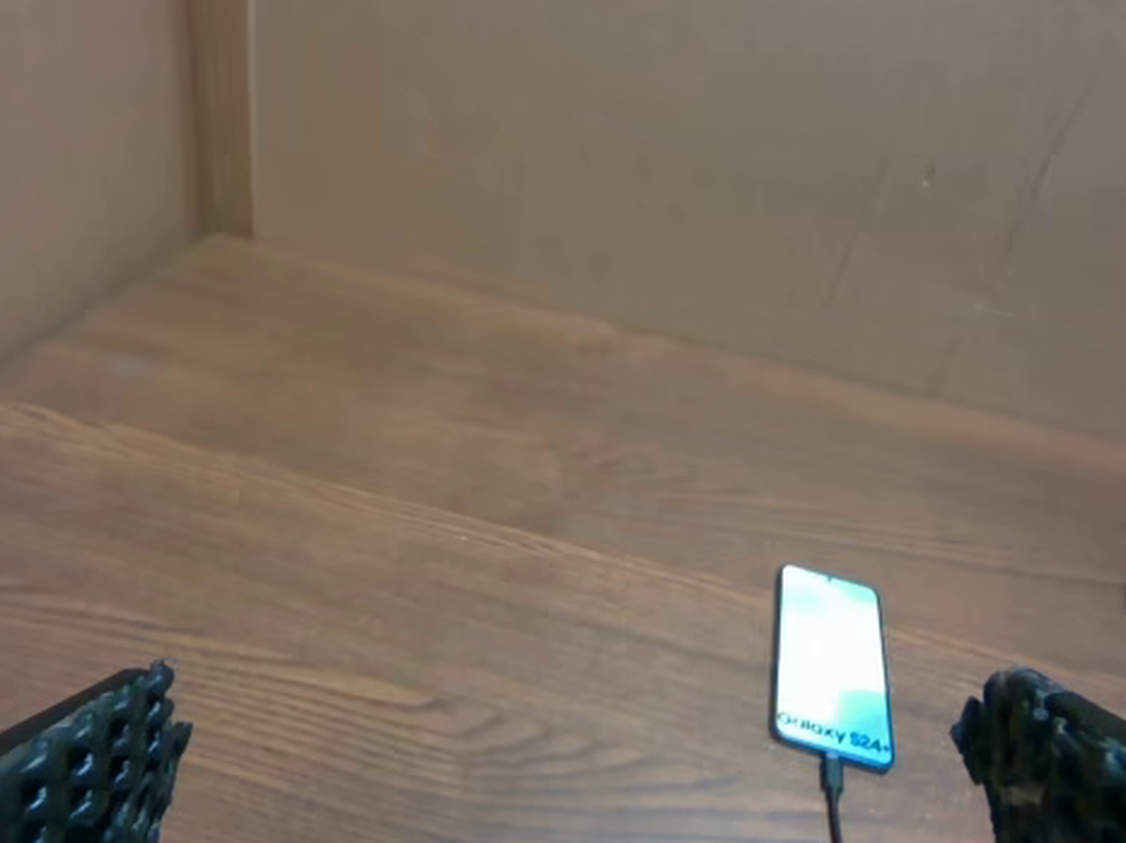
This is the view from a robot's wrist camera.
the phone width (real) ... 8 cm
